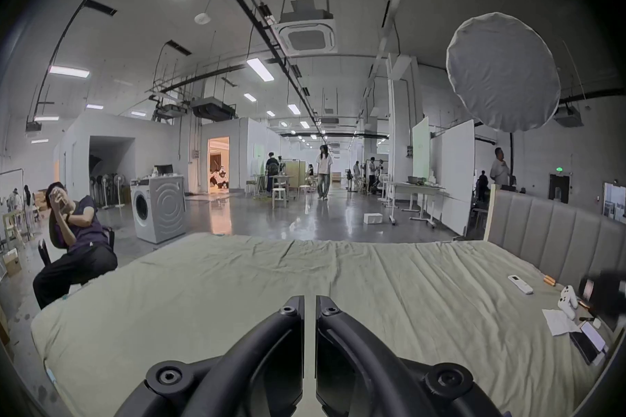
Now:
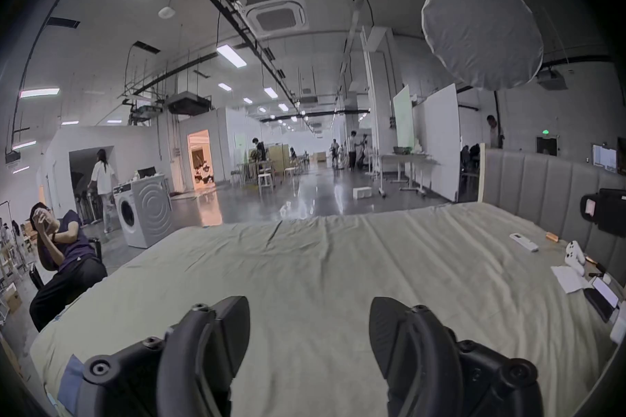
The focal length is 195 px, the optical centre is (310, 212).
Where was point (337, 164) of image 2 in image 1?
[351, 186]
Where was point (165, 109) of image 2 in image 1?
[189, 111]
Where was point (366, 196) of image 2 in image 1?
[377, 222]
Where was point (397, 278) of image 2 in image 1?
[396, 308]
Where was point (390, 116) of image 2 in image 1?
[408, 144]
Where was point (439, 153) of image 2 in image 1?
[452, 187]
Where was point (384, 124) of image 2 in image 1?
[401, 152]
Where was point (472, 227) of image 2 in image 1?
[473, 265]
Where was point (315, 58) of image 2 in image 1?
[340, 79]
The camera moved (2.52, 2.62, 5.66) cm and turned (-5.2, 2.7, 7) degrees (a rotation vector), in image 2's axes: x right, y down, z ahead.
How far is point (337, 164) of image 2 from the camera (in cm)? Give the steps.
Match in image 1: (351, 186)
Lens distortion: small
Corrected for the turn = (351, 186) rotated by (5.2, -2.7, -7) degrees = (338, 164)
Parallax in x = 338 - 337 = 1 px, too small to triangulate
Depth by eye ~ 690.8 cm
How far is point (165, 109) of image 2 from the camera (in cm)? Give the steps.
Match in image 1: (189, 111)
Lens distortion: too large to triangulate
Depth by eye ~ 529.2 cm
